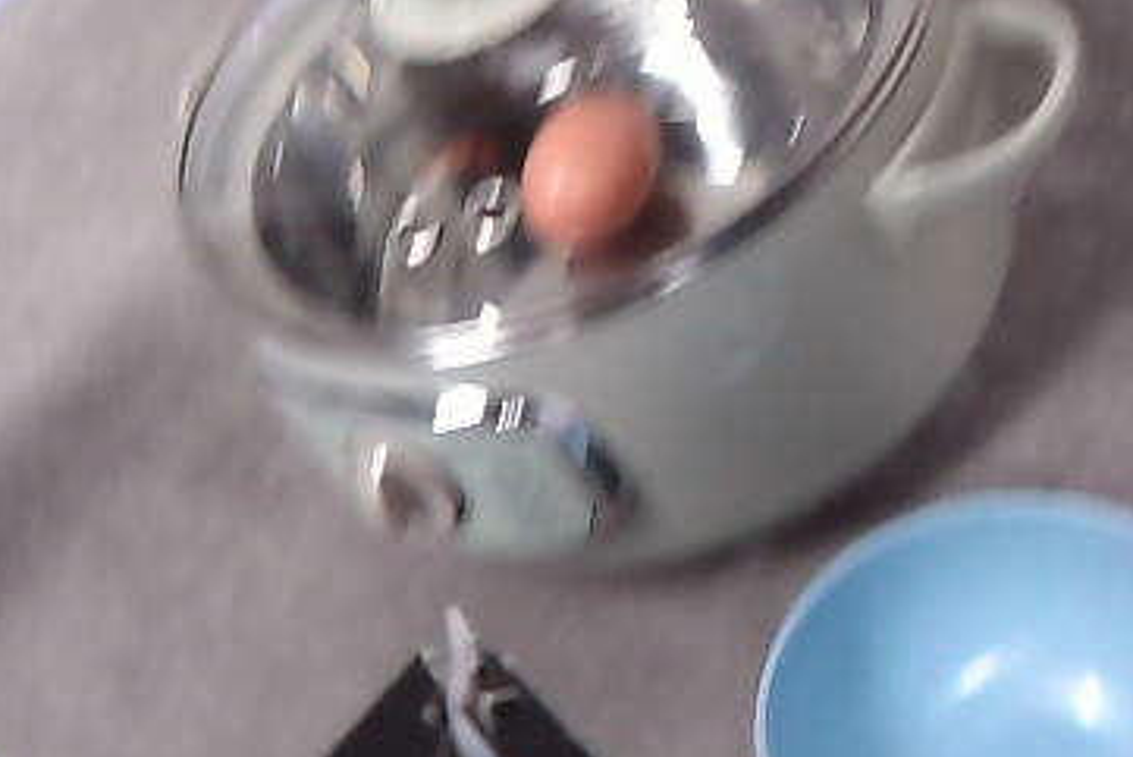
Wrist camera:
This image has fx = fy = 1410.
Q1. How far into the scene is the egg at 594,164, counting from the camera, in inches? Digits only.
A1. 17.9

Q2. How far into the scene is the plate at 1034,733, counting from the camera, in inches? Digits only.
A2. 14.6

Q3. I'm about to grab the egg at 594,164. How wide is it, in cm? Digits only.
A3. 4.4

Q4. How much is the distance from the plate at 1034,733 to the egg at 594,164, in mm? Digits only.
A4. 212

